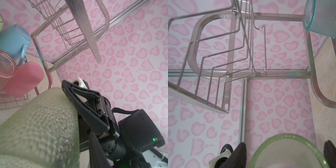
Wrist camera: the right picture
distance from camera to the pale blue tumbler at pixel <329, 16>: 177 millimeters.
pixel <266, 28> distance to camera: 474 millimeters.
pixel <319, 124> z distance from camera: 499 millimeters.
pixel <328, 163> distance from viewpoint: 71 millimeters.
pixel <218, 14> distance to camera: 316 millimeters.
distance camera to pixel <279, 117>: 691 millimeters.
